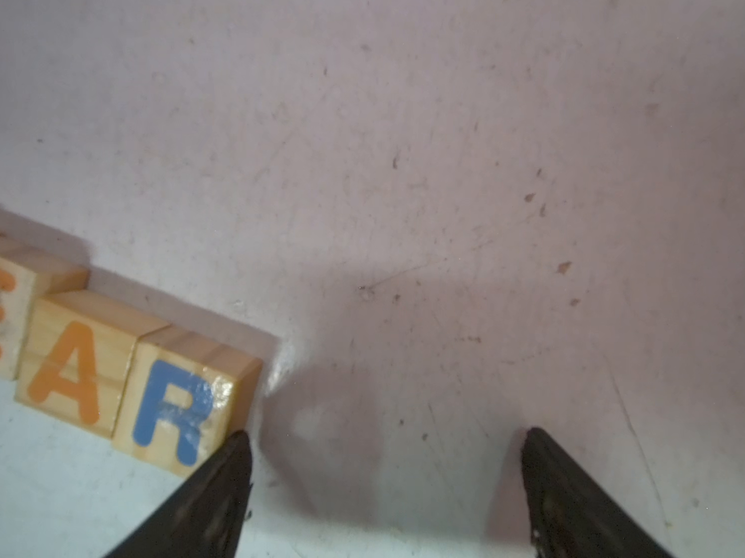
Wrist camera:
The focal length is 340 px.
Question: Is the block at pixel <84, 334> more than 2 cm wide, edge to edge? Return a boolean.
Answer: True

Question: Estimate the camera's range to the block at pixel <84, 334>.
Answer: 93 mm

